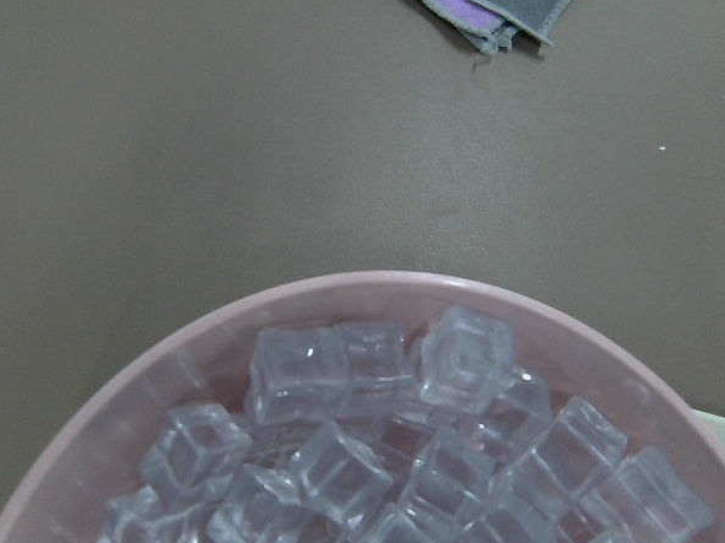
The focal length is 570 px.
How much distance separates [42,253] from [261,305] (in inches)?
6.04

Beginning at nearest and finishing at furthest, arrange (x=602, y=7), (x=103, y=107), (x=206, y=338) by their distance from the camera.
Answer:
1. (x=206, y=338)
2. (x=103, y=107)
3. (x=602, y=7)

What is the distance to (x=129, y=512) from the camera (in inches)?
6.26

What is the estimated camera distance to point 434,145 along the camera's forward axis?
294 millimetres

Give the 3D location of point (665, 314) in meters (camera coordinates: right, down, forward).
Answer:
(0.147, 0.021, 0.277)

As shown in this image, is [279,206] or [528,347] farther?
[279,206]

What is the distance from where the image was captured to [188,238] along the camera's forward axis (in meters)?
0.260

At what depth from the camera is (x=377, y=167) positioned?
0.285 m

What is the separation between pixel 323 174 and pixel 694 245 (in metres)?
0.193

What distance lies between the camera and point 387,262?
10.53 inches

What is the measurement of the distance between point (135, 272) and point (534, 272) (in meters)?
0.186

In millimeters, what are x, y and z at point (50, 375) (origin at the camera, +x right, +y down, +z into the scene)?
(-129, 43, 232)

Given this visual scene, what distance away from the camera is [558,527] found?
0.171 meters

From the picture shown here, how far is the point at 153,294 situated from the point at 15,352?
0.195 ft

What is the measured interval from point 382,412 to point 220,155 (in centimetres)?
16.2

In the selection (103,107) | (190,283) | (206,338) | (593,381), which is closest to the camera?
(206,338)

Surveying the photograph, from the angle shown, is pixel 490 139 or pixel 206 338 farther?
pixel 490 139

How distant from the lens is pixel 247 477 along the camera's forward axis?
16.9cm

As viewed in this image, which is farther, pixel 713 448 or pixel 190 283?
pixel 190 283

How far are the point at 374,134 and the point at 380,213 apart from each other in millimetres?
45

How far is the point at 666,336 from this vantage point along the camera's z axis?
273mm

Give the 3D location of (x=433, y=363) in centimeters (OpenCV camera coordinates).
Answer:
(2.1, 2.7, 16.7)

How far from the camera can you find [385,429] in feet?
0.587
